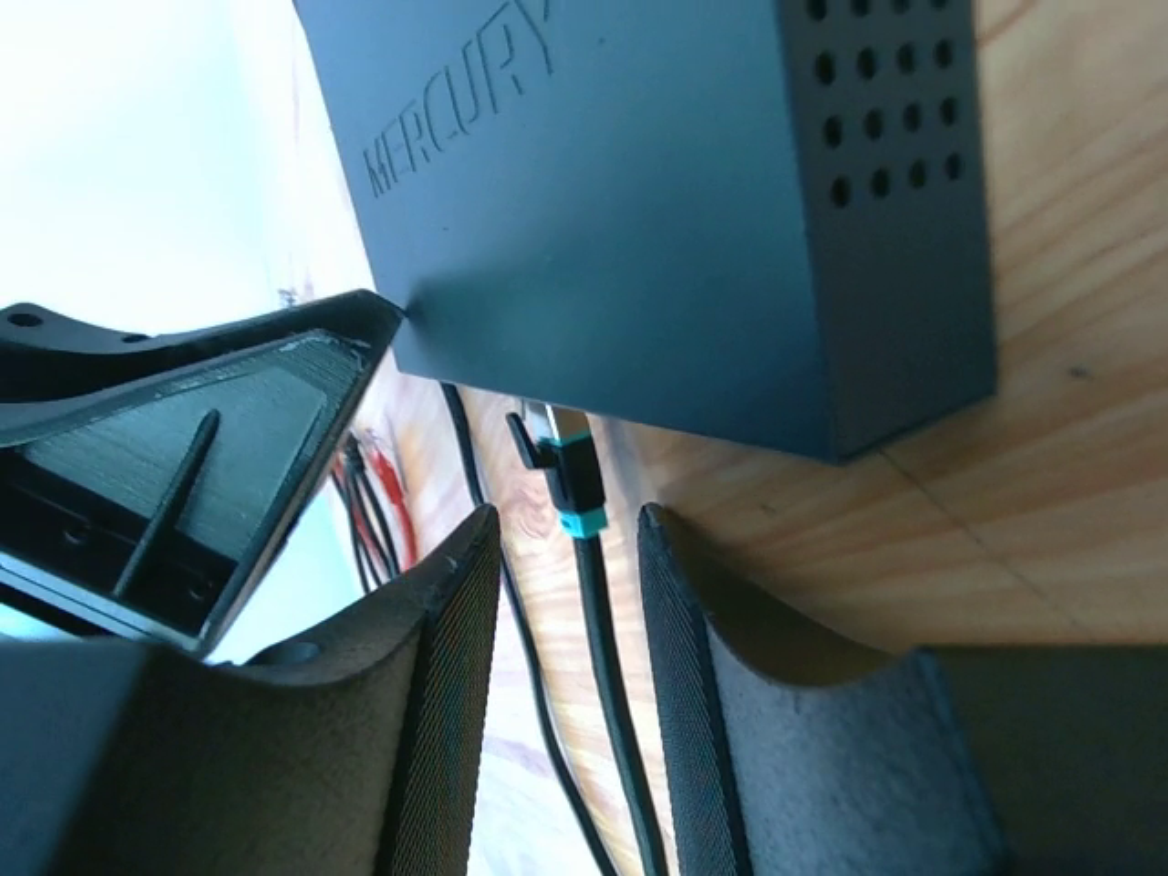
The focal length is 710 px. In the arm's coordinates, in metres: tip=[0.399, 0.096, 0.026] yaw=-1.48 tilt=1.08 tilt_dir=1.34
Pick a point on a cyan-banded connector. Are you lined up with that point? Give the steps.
Cyan-banded connector: at (557, 446)
Spot straight below the gripper: (572, 530)
Offset right in the picture ≈ -0.005 m
Offset up in the picture ≈ 0.019 m
Picture right, in the arm's axes = (cos(yaw), sin(yaw)) = (cos(-1.48), sin(-1.48)) = (0.091, -0.996)
Picture up, in the arm's axes = (-sin(yaw), cos(yaw)) = (0.996, 0.091)
Move = offset right × picture right + offset up × picture up = -0.005 × (0.091, -0.996) + 0.019 × (0.996, 0.091) = (0.018, 0.007) m
Goal = tip + move = (0.399, 0.096) + (0.018, 0.007) = (0.417, 0.103) m
Distance to move = √(0.018² + 0.007²) = 0.019 m
Lined up (within 0.02 m)? 0.019 < 0.02, so yes
